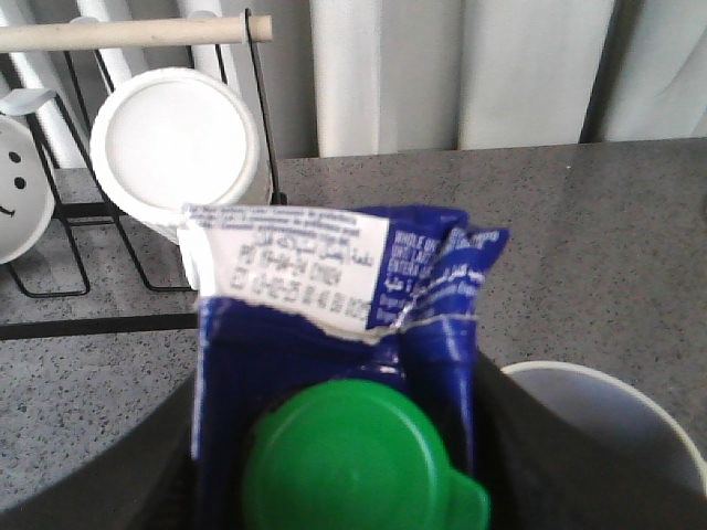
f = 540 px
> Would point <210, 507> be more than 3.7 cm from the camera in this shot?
Yes.
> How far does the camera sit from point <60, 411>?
About 31.3 cm.
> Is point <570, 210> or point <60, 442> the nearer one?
Point <60, 442>.
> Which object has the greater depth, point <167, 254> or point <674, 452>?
Point <167, 254>.
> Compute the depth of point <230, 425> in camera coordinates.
About 8.3 cm.
